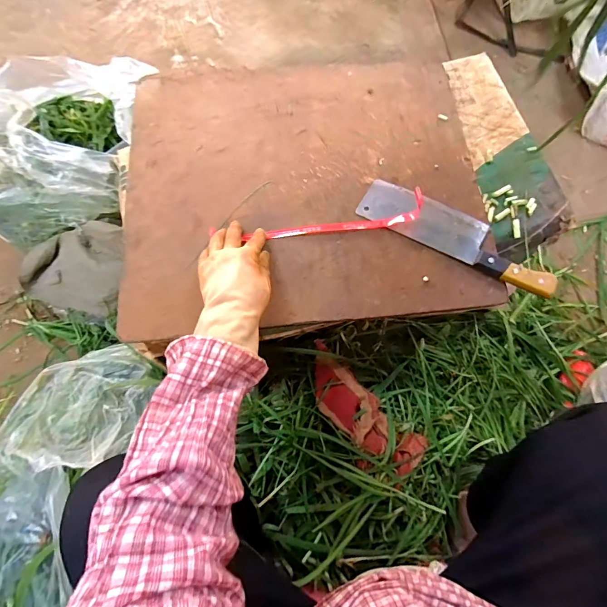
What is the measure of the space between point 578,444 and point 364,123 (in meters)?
0.531

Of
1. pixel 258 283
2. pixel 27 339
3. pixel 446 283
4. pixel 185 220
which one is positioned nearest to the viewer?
pixel 258 283

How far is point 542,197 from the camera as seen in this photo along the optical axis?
0.500 meters

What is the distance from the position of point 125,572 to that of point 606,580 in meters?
0.497

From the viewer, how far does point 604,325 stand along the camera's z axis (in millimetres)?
803

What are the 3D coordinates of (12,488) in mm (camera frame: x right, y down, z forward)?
(-379, 241, 453)

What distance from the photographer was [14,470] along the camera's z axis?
0.449 metres

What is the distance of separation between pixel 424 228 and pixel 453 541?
49.8 cm

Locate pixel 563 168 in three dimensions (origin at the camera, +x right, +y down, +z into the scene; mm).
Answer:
(703, -365, 941)

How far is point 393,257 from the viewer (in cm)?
47.6

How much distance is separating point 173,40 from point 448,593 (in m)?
1.494

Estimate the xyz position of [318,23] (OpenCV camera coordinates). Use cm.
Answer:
(4.9, -89.8, 111.7)

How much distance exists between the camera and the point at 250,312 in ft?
1.284

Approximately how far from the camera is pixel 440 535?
1.834 feet

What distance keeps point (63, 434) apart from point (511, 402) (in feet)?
2.584

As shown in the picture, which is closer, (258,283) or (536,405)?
(258,283)

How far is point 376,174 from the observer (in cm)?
51.6

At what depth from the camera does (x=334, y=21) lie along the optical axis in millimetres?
1120

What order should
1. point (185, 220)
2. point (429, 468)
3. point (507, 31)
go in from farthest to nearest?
point (507, 31) > point (429, 468) > point (185, 220)

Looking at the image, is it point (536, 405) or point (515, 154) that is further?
point (536, 405)

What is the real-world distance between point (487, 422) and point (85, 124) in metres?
1.085

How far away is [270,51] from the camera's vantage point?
110.5 cm

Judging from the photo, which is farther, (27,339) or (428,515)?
(27,339)
